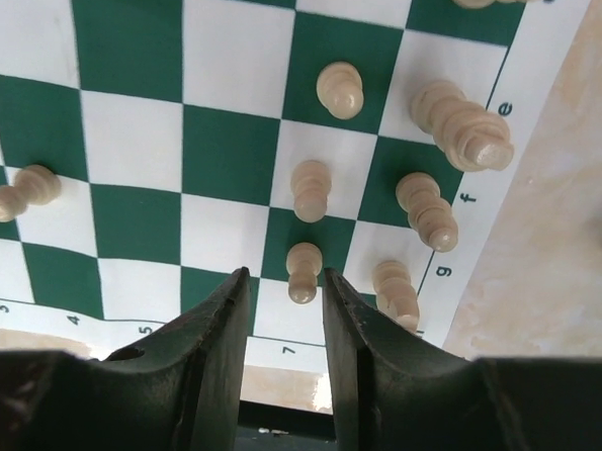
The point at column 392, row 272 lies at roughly 6.8 inches from the camera.
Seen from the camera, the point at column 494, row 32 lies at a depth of 5.2 inches.
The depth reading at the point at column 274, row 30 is 5.2 inches.
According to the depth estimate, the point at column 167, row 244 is 6.9 inches from the camera.
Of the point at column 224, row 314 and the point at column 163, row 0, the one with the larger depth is the point at column 163, row 0.
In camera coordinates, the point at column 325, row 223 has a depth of 6.7 inches.
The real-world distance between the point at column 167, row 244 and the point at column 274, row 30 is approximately 3.9 inches.
